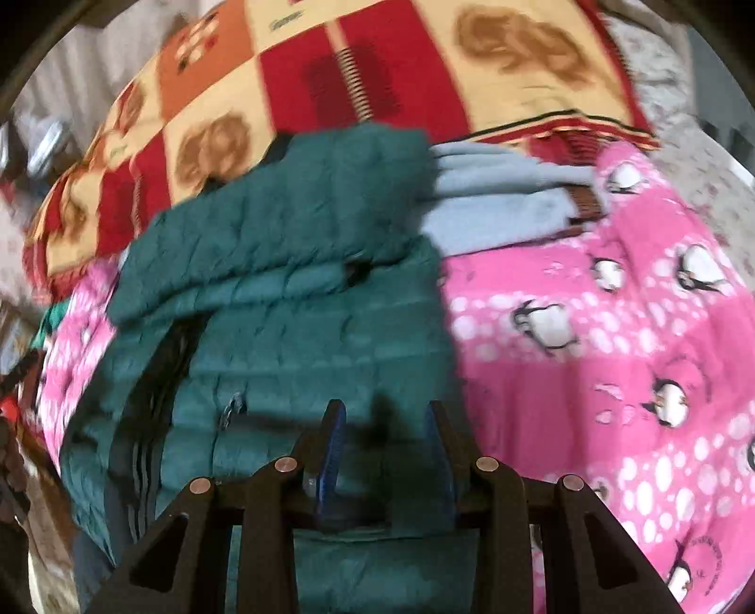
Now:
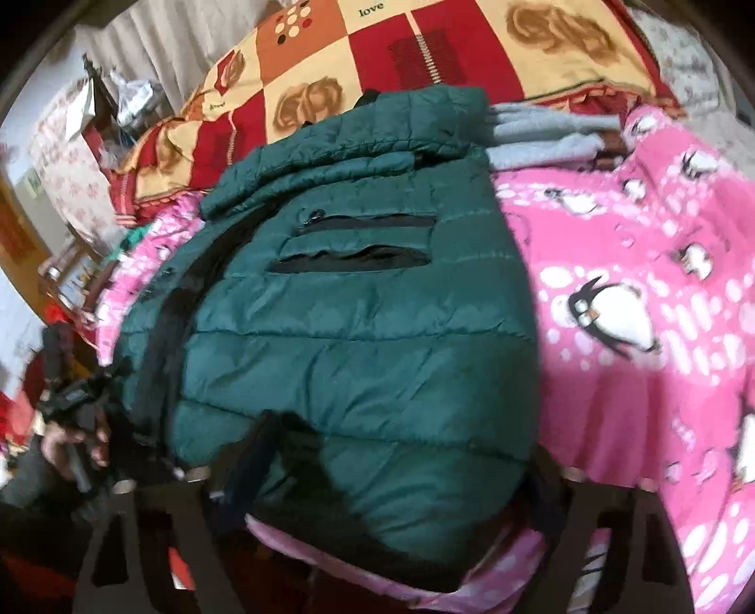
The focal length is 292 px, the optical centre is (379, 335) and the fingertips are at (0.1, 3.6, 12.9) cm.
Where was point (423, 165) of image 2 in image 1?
[357, 280]
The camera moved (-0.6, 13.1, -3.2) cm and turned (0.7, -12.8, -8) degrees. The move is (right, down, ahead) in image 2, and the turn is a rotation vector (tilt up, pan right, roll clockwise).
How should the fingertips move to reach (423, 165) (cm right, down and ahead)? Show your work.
Match in image 1: (357, 280)
Lens distortion: too large to triangulate
Depth ≈ 25.5 cm
Right of the camera ≈ 4.4 cm
Down from the camera ≈ -17.0 cm
Offset = (right, down, depth) − fingertips = (4.4, -17.0, 25.5) − (0.1, 3.6, 12.9) = (4.3, -20.6, 12.6) cm
Would closing now pinch that exact spot? no
